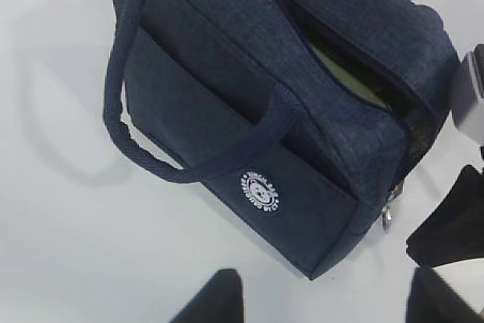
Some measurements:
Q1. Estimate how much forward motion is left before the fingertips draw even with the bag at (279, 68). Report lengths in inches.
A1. Approx. 6.2in

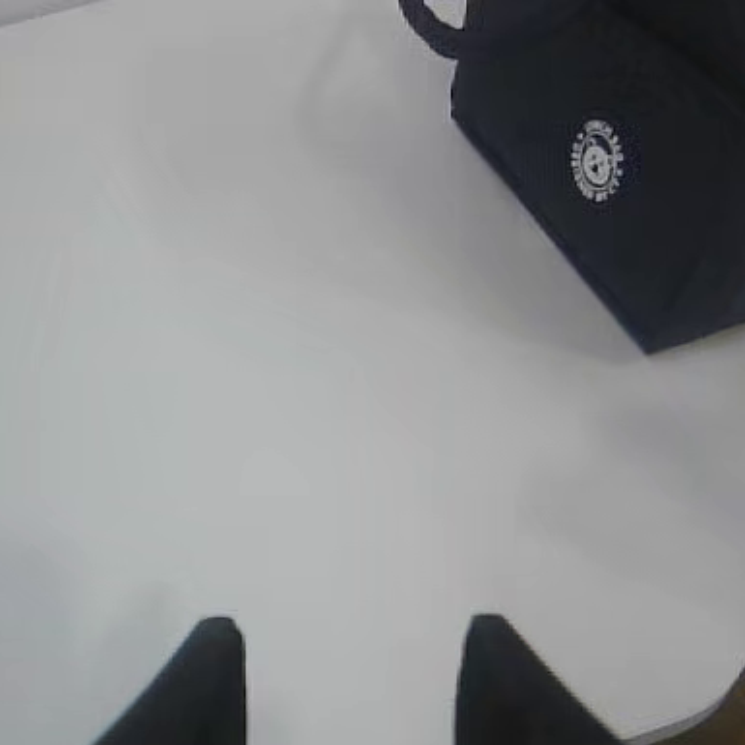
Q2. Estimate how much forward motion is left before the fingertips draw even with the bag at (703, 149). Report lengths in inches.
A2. Approx. 11.0in

